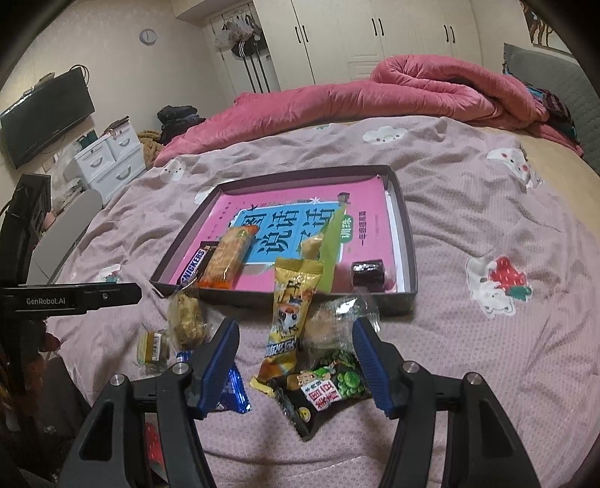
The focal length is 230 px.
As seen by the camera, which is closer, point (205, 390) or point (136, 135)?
point (205, 390)

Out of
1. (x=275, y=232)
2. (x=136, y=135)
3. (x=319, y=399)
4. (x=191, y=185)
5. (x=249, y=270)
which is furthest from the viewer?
(x=136, y=135)

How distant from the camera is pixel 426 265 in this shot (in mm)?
211

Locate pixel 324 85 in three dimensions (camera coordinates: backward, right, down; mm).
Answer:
(-606, 91, -597)

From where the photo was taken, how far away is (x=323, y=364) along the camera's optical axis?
168 millimetres

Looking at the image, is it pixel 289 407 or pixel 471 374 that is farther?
pixel 289 407

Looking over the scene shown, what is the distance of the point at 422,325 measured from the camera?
0.552 ft

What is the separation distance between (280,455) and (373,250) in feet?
0.707

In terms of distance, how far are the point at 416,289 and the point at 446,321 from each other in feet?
0.141

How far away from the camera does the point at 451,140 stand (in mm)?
356

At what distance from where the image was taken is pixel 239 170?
0.437 metres

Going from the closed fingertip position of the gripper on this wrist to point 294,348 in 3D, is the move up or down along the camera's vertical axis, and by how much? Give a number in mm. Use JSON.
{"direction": "down", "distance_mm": 29}

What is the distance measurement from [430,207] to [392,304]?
155 millimetres

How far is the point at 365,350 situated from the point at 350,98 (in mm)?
746

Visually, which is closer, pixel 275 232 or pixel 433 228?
pixel 433 228

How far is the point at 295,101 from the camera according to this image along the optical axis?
626 mm

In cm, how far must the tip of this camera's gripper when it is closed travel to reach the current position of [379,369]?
6.1

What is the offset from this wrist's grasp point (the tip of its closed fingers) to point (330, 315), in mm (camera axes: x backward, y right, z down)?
(-31, 22, 1)

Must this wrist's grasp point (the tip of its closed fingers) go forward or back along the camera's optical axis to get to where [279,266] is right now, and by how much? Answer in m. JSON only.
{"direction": "forward", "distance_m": 0.056}

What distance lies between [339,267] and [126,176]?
65.11 inches

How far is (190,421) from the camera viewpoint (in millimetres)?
52

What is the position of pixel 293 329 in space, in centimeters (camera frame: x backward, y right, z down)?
(-16.5, -0.3, 4.9)

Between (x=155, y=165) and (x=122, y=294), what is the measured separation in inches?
28.99

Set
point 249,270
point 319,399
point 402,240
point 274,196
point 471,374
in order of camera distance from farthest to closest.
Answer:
point 274,196, point 249,270, point 402,240, point 319,399, point 471,374

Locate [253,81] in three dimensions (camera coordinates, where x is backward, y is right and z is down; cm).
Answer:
(-248.1, -62.3, -257.6)

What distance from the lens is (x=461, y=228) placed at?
0.719 feet

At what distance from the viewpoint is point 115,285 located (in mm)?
146
